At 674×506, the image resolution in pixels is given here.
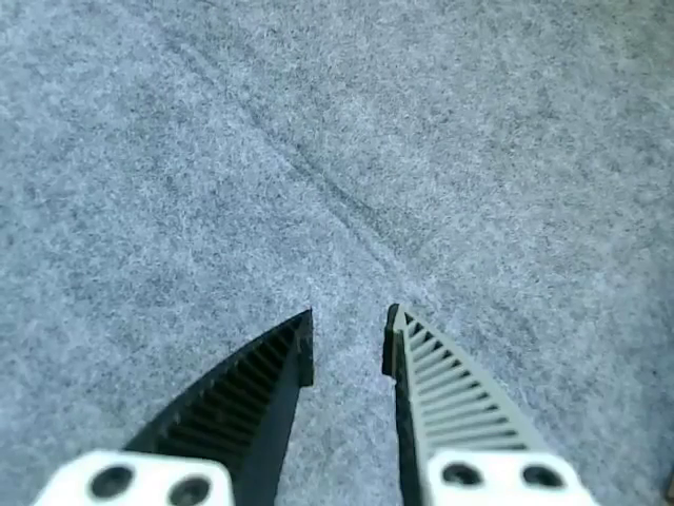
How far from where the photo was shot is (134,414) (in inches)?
5.28

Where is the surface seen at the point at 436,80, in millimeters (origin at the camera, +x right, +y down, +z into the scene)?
(35, -61, 169)

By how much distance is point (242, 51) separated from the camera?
15.8 cm

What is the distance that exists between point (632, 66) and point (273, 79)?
0.140 meters

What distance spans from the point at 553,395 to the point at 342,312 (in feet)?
0.248

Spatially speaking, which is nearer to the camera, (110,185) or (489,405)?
(489,405)

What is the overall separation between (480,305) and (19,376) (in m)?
0.139

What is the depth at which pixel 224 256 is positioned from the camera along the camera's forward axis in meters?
0.146

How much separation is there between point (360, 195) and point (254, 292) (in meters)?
0.047

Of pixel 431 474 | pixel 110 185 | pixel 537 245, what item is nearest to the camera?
pixel 431 474

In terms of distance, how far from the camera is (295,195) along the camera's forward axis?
6.03 inches

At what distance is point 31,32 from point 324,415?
14.9 centimetres

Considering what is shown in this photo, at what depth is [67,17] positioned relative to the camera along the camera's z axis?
0.150m

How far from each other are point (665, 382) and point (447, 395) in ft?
0.394

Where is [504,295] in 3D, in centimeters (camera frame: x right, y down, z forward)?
(5.6, 1.4, 16.0)

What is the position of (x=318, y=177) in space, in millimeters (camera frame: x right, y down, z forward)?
(-6, -25, 156)

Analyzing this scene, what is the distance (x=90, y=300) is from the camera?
0.451 feet

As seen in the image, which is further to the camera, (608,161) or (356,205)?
(608,161)

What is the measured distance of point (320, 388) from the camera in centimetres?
14.3

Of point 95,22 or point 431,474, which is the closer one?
point 431,474

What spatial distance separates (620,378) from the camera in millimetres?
163

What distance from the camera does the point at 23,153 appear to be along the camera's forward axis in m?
0.141

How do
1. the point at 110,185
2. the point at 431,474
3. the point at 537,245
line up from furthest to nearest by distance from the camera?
the point at 537,245 > the point at 110,185 > the point at 431,474
